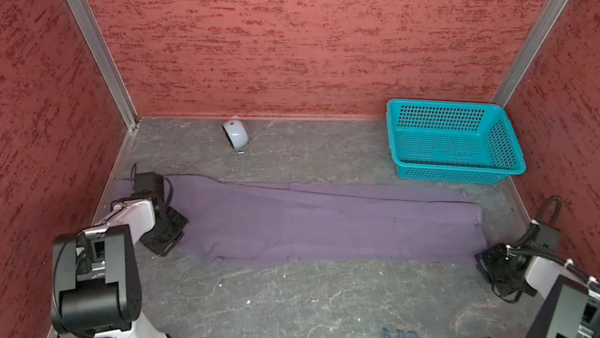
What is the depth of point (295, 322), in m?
0.84
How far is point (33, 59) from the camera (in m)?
0.80
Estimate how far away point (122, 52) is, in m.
1.08
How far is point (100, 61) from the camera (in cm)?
106.8
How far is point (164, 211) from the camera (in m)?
0.76
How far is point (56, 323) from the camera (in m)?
0.46
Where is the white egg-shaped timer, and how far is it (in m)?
(234, 130), 1.089 m
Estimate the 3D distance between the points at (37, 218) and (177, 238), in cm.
30.0
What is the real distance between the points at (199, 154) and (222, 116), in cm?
18.0
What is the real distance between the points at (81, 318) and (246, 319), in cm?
44.6
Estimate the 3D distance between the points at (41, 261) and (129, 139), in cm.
50.4
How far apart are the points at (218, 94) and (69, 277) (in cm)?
79.8
